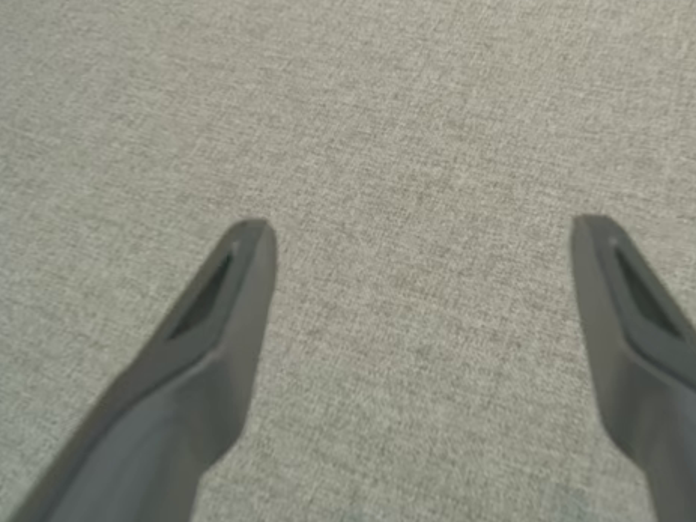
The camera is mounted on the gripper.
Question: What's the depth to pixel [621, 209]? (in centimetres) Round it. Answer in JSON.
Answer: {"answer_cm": 19}

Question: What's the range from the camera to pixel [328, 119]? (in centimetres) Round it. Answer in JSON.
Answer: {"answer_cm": 23}

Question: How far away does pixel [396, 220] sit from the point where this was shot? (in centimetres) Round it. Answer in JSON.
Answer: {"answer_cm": 20}

